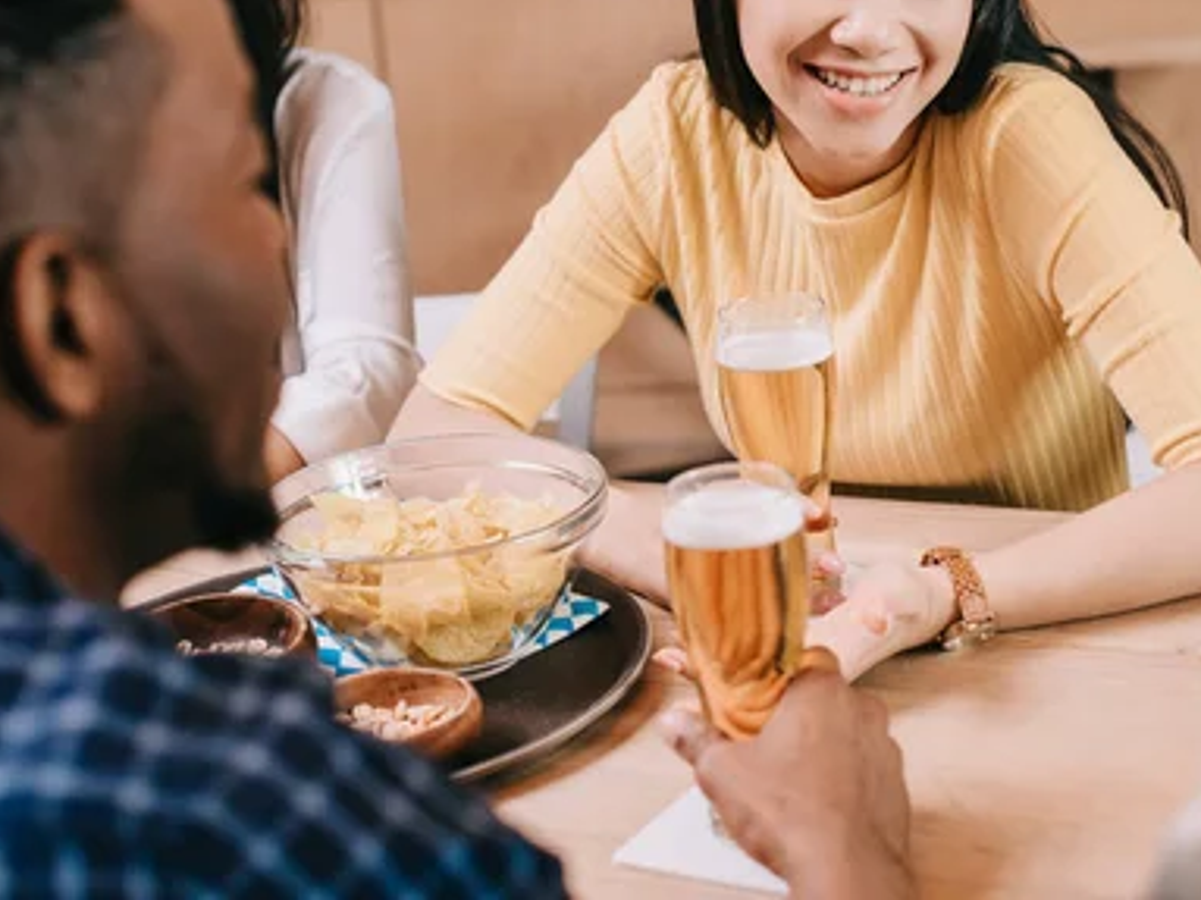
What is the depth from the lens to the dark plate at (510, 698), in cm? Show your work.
Opposite edges: (147, 610), (645, 610)
Actual size across the line of sight: about 33.9 cm
Size in the image = 645 - 147 = 498 px
Focal length: about 1830 px
Depth = focal length * actual size / size in the image = 1830 * 33.9 / 498 = 124.6 cm
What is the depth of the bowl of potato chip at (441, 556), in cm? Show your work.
Opposite edges: (279, 509), (603, 509)
Actual size across the line of sight: about 22.5 cm
Size in the image = 603 - 279 = 324 px
Depth = focal length * actual size / size in the image = 1830 * 22.5 / 324 = 127.1 cm
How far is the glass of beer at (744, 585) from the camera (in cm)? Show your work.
Opposite edges: (728, 464), (744, 739)
Actual size across the line of sight: about 15.9 cm
Size in the image = sqrt((744 - 728)^2 + (739 - 464)^2) = 275 px
Depth = focal length * actual size / size in the image = 1830 * 15.9 / 275 = 105.8 cm
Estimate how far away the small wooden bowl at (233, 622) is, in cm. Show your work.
Opposite edges: (153, 617), (313, 627)
Actual size across the line of sight: about 11.3 cm
Size in the image = sqrt((313 - 153)^2 + (627 - 617)^2) = 160 px
Depth = focal length * actual size / size in the image = 1830 * 11.3 / 160 = 129.2 cm
